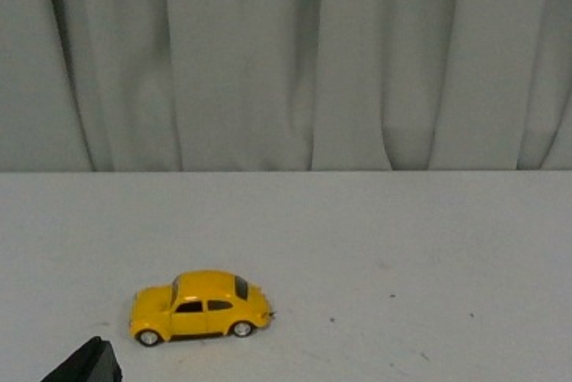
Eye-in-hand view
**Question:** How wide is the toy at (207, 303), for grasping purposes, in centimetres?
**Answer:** approx. 4.6 cm

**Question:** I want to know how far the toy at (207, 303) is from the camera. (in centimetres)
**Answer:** approx. 44.3 cm

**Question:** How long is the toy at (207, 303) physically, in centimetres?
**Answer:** approx. 9.8 cm

